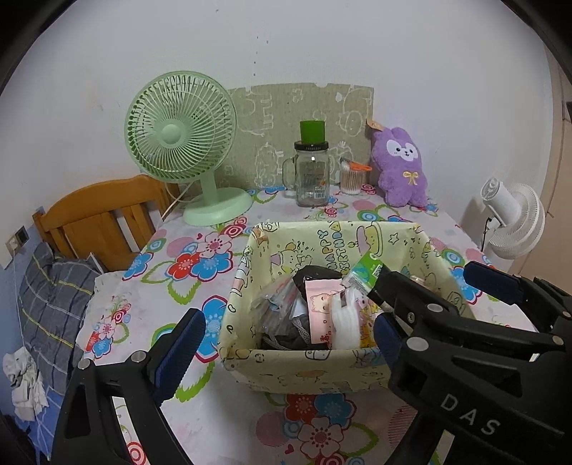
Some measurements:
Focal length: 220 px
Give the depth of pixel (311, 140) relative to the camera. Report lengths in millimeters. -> about 395 millimeters
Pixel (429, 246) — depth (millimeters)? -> about 193 millimeters
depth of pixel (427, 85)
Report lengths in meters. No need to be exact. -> about 0.39 meters
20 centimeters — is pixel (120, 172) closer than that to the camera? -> no
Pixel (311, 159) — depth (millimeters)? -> about 412 millimeters
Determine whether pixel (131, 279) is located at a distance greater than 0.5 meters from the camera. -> no
